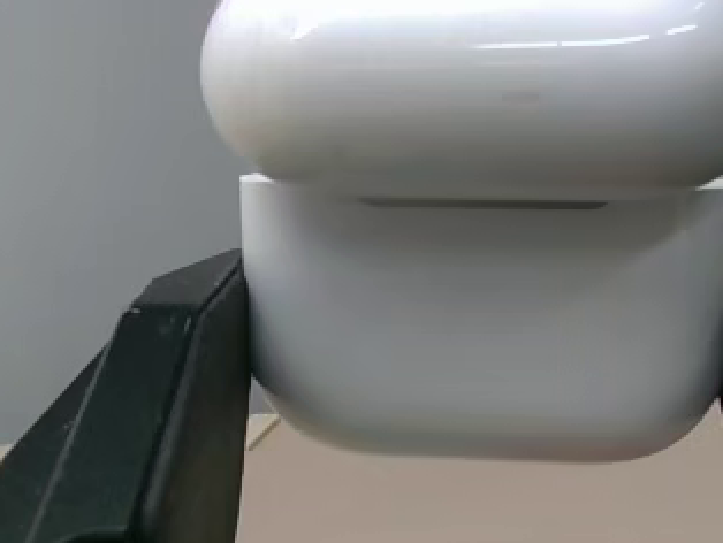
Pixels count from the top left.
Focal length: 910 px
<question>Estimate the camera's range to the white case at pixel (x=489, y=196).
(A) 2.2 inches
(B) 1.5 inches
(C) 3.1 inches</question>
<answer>C</answer>
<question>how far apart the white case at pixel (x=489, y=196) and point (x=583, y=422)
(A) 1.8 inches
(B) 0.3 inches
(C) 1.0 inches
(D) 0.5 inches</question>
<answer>C</answer>
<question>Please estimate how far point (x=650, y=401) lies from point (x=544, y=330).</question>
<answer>0.5 inches</answer>
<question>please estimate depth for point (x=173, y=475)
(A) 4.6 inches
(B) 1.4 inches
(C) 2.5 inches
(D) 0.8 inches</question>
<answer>C</answer>
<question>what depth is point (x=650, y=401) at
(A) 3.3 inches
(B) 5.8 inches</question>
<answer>A</answer>
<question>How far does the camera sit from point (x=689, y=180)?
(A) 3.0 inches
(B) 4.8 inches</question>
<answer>A</answer>
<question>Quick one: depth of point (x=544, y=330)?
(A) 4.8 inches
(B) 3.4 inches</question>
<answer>B</answer>
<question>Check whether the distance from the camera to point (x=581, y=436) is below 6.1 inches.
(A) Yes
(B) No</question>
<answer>A</answer>
